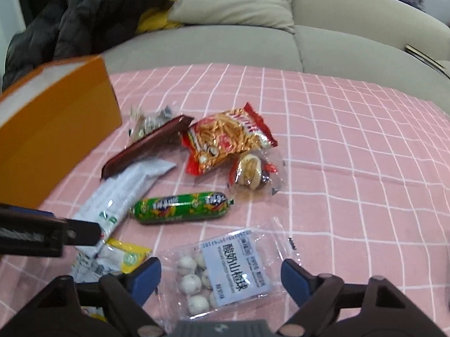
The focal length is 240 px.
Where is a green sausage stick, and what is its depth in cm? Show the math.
Position in the image: (182, 207)
Opposite edges: (132, 214), (232, 202)
Size in the image = √((232 − 132)² + (214 − 202)²) = 101 px
Actual size ≈ 9.3 cm
Depth = focal length × actual size ÷ size in the image = 240 × 9.3 ÷ 101 = 22.1 cm
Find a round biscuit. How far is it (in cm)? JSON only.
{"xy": [256, 176], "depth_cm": 22.3}
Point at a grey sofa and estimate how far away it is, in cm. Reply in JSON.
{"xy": [338, 36], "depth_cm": 61.8}
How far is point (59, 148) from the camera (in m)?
0.24
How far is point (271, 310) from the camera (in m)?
0.16
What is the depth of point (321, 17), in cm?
70.5
